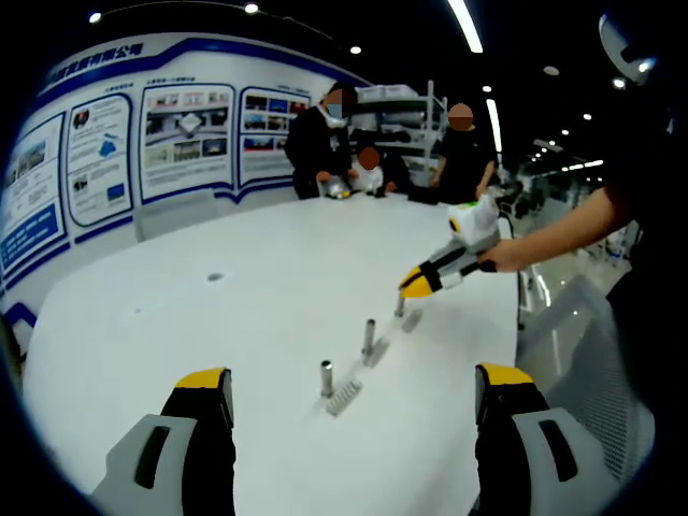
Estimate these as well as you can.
* **the spot at <432, 225> distance from lens:** 95.8 centimeters
* **distance between the spot at <186, 258> and the spot at <247, 134>:** 192.9 centimeters
* **farther of the spot at <281, 80> and the spot at <430, 391>:** the spot at <281, 80>
* **camera depth of the spot at <233, 190>:** 200.7 centimeters
* **the spot at <281, 80> ↔ the spot at <432, 225> distance:** 236.2 centimeters
* **straight-line distance the spot at <430, 391> to the spot at <233, 190>:** 235.2 centimeters
* **distance camera to the spot at <407, 455>:** 16.6 centimeters
* **closer to camera (the spot at <186, 258> vs the spot at <247, 134>):** the spot at <186, 258>
